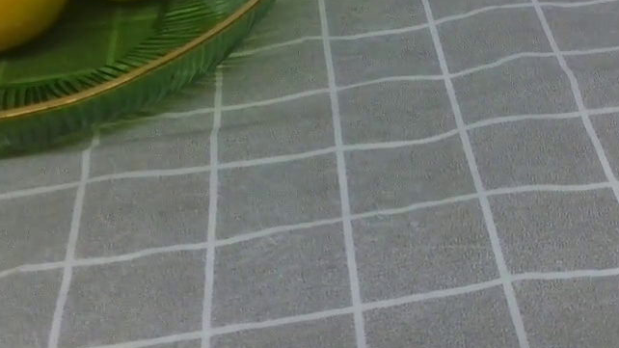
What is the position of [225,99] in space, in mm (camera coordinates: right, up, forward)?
(-34, 30, 363)

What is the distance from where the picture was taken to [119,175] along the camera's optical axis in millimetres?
337

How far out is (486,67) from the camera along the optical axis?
351 mm

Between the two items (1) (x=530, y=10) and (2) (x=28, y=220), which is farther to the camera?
(1) (x=530, y=10)

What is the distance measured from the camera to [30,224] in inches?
12.77

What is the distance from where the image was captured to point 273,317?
27.4 cm

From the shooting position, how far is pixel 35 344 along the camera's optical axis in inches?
11.12

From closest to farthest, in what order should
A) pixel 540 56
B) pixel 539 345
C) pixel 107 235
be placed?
pixel 539 345
pixel 107 235
pixel 540 56

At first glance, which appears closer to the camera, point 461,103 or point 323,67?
point 461,103

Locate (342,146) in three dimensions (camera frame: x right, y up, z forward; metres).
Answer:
(0.013, 0.011, 0.330)

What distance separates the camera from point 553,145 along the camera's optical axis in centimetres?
31.1

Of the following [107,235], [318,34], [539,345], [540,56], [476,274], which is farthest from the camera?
[318,34]

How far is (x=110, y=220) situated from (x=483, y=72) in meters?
0.155

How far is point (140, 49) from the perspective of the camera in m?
0.399

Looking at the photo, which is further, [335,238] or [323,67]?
[323,67]

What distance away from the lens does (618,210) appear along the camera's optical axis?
284mm

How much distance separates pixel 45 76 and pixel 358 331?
203 mm

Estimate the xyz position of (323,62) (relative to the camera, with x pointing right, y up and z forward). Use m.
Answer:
(0.006, 0.048, 0.373)

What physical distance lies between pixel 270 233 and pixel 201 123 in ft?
0.236

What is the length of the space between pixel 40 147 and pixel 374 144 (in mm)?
132

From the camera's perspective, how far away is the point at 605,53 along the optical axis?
0.347 m

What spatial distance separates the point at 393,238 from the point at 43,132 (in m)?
0.137
